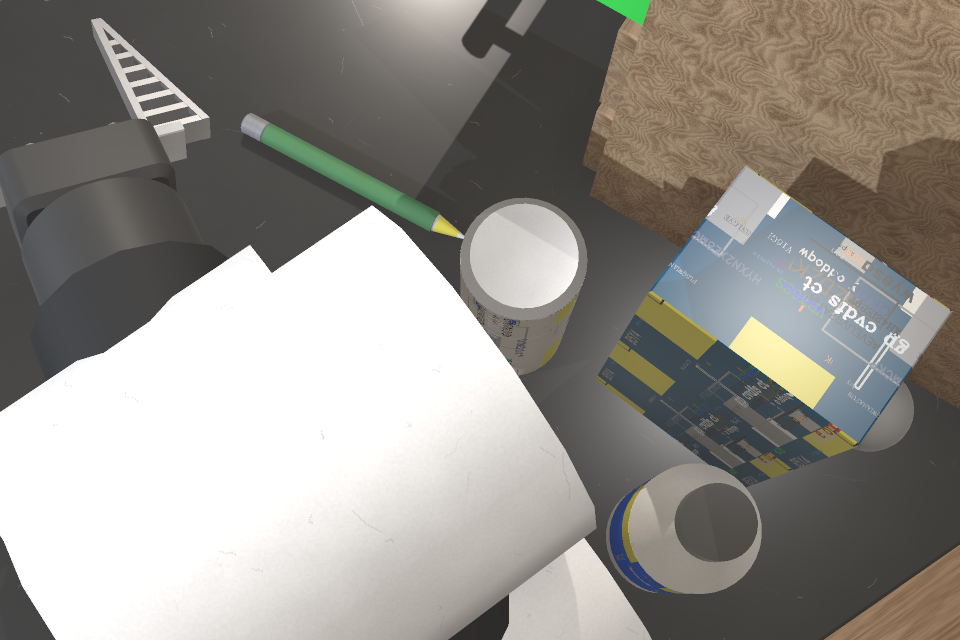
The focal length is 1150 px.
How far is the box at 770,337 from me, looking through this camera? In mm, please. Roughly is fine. 420 millimeters
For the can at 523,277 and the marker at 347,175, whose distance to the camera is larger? the marker
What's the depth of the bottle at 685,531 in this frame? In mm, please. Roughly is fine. 444 millimeters
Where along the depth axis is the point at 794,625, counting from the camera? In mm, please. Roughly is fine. 572 millimeters
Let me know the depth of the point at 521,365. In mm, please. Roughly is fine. 568 millimeters
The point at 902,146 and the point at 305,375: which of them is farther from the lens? the point at 902,146
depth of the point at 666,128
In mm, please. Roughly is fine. 501 millimeters
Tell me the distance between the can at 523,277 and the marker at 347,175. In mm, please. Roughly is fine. 175 millimeters
